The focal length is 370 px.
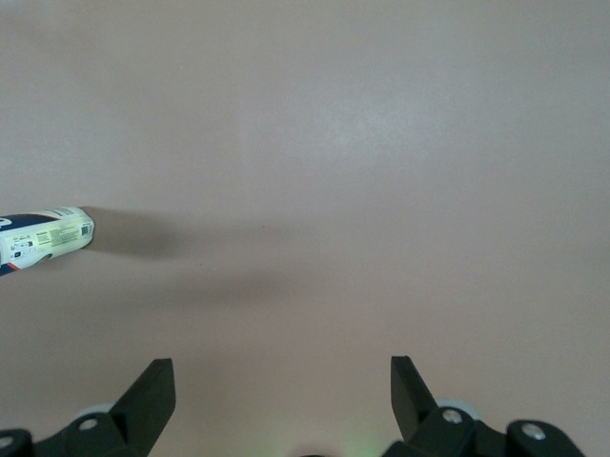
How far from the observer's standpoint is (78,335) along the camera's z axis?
66.1cm

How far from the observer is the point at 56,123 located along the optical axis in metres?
0.602

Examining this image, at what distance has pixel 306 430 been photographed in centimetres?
69.2

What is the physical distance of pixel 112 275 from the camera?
2.111 feet

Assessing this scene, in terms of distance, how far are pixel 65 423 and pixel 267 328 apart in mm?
425

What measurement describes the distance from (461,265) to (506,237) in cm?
9.0

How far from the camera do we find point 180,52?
0.587 metres

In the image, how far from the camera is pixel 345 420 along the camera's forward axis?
689 millimetres

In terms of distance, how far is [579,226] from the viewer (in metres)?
0.633

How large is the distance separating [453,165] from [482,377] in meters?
0.395

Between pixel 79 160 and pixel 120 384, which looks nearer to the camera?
pixel 79 160

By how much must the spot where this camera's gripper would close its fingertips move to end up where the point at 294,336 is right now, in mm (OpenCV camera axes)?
(-11, 132, 499)

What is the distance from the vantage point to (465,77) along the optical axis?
595mm

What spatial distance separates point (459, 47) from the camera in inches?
23.11

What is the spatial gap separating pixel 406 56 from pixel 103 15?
0.486 m

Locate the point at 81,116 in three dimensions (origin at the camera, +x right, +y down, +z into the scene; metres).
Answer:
(-0.371, -0.187, 0.601)

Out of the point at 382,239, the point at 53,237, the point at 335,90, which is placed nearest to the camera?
the point at 53,237

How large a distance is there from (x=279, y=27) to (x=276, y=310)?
0.472 meters

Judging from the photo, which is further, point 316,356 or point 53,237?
point 316,356

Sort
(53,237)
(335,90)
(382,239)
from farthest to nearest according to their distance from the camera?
1. (382,239)
2. (335,90)
3. (53,237)

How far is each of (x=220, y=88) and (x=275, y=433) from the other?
0.629 metres

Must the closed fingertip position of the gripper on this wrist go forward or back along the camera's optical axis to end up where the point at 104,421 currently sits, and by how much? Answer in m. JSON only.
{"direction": "back", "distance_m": 0.057}

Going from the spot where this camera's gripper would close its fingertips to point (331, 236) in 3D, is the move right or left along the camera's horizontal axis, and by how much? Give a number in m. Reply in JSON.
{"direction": "right", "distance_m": 0.052}

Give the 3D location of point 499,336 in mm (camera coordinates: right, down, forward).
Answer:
(350, 194, 664)

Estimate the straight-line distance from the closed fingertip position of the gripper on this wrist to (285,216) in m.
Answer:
0.473

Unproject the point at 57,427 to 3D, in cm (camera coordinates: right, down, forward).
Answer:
(-47.0, 37.3, 68.9)
